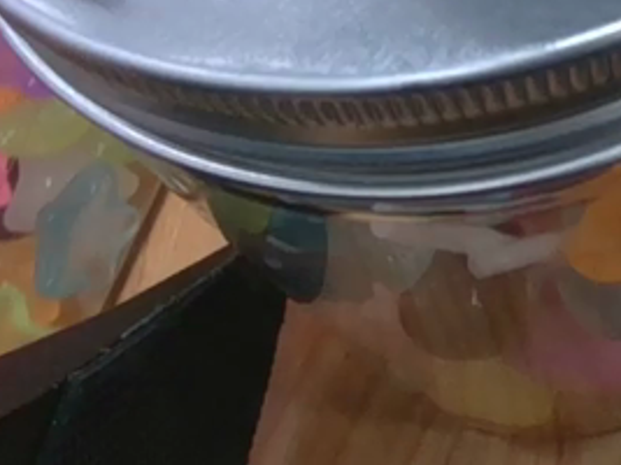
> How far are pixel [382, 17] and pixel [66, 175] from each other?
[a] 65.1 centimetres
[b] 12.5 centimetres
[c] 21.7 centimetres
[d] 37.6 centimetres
b
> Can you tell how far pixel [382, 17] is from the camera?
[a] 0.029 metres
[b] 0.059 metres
b
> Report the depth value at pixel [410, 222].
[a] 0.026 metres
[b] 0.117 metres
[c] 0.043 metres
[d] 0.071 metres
d
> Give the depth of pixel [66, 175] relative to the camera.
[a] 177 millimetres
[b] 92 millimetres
a
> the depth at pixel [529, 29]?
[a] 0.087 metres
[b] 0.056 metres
b
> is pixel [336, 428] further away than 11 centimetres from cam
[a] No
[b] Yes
b
